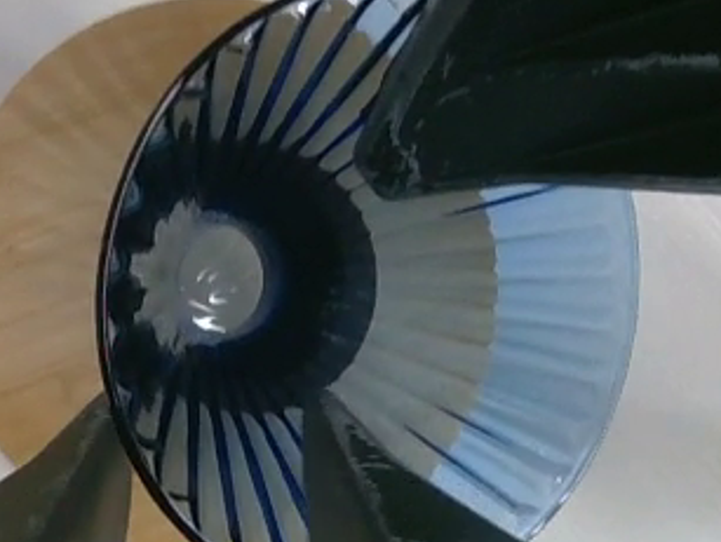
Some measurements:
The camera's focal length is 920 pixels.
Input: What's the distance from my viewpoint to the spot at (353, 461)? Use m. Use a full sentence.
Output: The distance between the lens and the spot at (353, 461) is 0.110 metres.
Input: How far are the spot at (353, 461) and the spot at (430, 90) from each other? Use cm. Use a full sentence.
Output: The distance from the spot at (353, 461) to the spot at (430, 90) is 6.4 centimetres.
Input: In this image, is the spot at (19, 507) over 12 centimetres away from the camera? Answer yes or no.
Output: no
